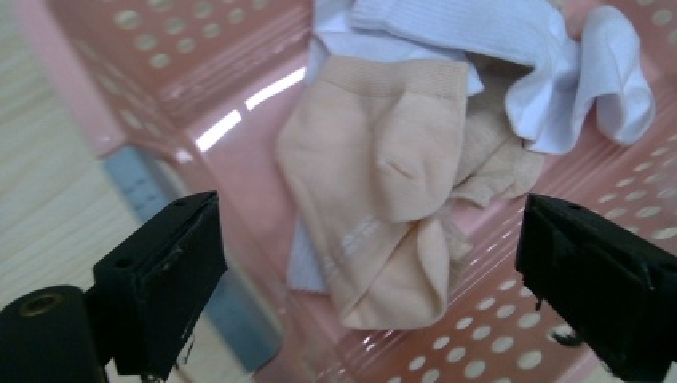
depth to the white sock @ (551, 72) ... 176 millimeters
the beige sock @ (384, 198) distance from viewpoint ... 150 millimeters
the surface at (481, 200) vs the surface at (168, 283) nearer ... the surface at (168, 283)
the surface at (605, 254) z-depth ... 67 millimeters
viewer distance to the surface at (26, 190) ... 179 millimeters
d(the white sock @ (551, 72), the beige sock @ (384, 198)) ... 113 millimeters
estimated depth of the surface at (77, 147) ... 184 millimeters
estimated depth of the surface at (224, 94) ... 193 millimeters
